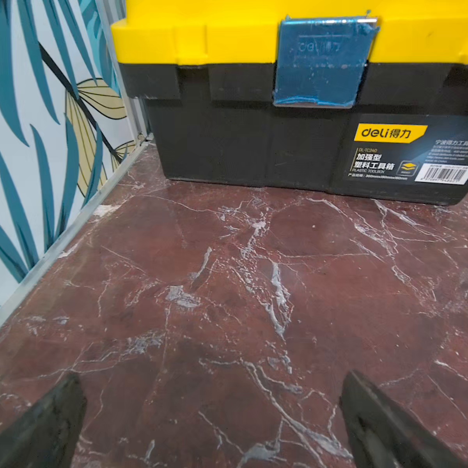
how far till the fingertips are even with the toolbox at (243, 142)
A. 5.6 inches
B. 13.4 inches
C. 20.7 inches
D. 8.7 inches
D
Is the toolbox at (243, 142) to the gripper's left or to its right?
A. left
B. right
B
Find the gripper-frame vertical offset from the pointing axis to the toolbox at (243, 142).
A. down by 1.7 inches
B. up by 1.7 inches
B
